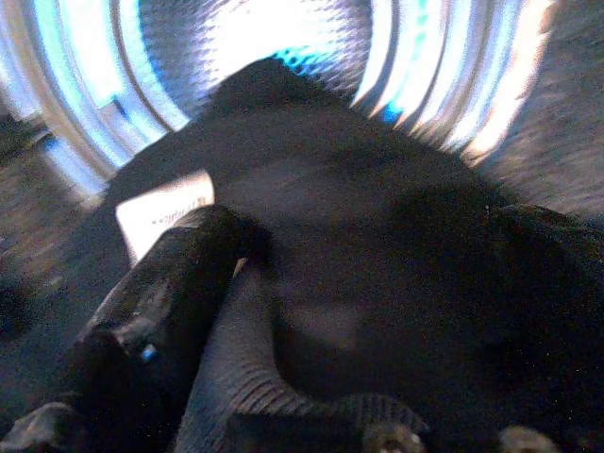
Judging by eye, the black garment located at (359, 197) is 104 millimetres from the camera.
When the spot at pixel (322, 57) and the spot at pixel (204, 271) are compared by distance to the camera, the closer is the spot at pixel (204, 271).
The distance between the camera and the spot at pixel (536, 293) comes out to 78 millimetres.
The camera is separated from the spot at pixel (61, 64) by 418 millimetres.
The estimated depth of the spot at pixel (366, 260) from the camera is 92 millimetres.
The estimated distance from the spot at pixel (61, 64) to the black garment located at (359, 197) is 452 millimetres.
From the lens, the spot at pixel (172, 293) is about 61 millimetres away.
